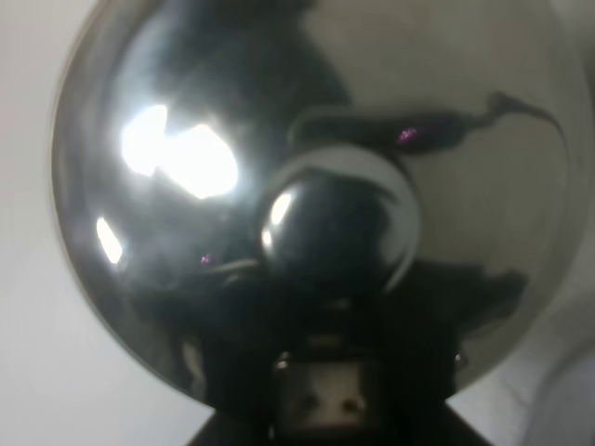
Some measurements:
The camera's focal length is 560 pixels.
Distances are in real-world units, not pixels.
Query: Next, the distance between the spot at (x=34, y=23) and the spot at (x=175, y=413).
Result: about 6.0in
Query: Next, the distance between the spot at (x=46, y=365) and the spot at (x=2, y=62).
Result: about 4.5in
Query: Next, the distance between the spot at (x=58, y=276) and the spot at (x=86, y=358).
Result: about 1.3in
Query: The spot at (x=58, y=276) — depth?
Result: about 8.5in
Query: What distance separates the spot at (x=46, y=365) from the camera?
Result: about 8.7in
